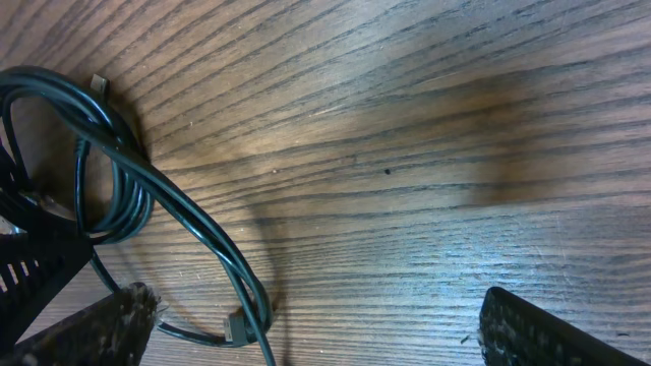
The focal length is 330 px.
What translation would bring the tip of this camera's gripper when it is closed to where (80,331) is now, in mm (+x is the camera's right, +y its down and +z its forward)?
(-49, -4, -29)

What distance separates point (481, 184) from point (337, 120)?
0.190ft

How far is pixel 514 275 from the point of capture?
0.124m

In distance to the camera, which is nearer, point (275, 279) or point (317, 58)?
point (317, 58)

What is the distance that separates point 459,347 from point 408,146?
0.299ft

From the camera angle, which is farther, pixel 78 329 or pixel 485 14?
pixel 485 14

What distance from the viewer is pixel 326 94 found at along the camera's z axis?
127mm

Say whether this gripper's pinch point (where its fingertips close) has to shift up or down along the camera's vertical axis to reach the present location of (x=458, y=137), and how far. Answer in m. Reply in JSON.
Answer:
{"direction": "up", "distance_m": 0.050}

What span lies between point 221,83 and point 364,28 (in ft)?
0.213

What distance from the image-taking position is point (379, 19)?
0.367 feet

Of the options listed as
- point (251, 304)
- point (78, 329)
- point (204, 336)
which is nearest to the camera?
point (78, 329)

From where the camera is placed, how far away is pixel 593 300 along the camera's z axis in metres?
0.117

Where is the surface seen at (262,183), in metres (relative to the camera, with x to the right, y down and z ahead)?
(-0.027, 0.001, 0.150)

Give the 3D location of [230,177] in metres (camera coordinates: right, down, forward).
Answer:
(-0.043, -0.002, 0.156)

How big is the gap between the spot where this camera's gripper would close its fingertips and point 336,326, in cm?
7.8

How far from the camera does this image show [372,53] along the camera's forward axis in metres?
0.116

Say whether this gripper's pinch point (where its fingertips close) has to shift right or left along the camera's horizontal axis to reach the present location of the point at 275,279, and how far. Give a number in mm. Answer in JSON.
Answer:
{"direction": "left", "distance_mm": 24}

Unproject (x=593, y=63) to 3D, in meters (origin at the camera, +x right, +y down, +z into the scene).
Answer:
(0.079, -0.035, 0.096)

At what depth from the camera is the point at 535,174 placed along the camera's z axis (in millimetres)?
110

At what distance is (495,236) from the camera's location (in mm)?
121

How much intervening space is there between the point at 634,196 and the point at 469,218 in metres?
0.048

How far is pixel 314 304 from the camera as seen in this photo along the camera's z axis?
0.163 m

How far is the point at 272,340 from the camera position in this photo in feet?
0.599

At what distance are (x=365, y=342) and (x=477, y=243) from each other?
7.5 cm

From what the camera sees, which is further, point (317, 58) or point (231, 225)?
point (231, 225)

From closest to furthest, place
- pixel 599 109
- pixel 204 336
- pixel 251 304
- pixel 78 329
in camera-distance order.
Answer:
pixel 78 329 → pixel 599 109 → pixel 251 304 → pixel 204 336

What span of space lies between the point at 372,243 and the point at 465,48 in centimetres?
8.1
